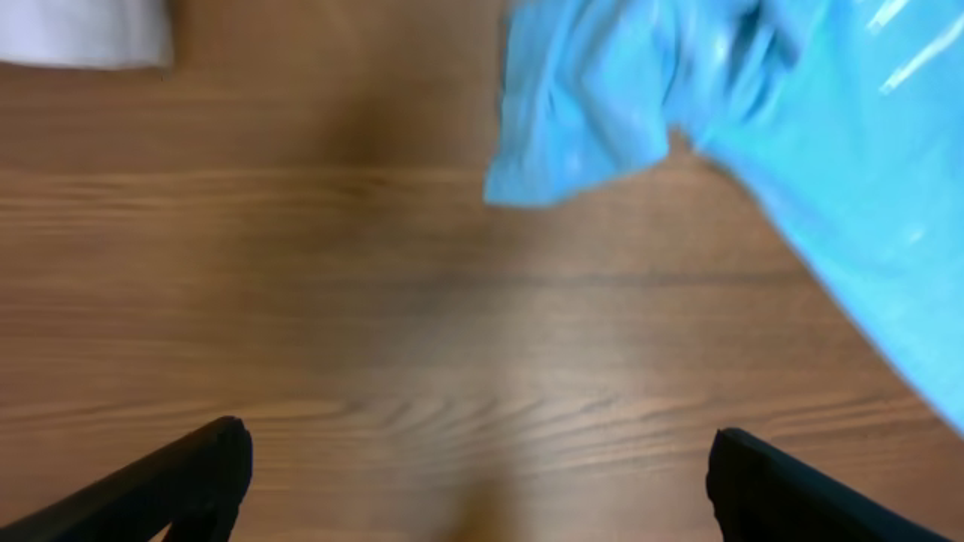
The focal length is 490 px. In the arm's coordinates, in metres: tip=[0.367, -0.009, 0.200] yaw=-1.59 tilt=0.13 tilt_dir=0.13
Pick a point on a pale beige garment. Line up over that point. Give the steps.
Pale beige garment: at (106, 35)
Going straight down, the gripper lands at: (490, 216)
Offset right in the picture ~ -0.166 m
Offset up in the picture ~ 0.090 m
Picture right, in the arm's axes = (cos(yaw), sin(yaw)) = (cos(-1.59), sin(-1.59)) = (-0.019, -1.000)
Picture up, in the arm's axes = (-sin(yaw), cos(yaw)) = (1.000, -0.019)
Move = offset right * picture right + offset up * picture up = -0.166 * (-0.019, -1.000) + 0.090 * (1.000, -0.019) = (0.093, 0.164) m
New position = tip + move = (0.367, -0.009) + (0.093, 0.164) = (0.460, 0.155) m
Distance to move = sqrt(0.093**2 + 0.164**2) = 0.189 m
Lined up already (within 0.02 m)? 0.189 >= 0.02, so no
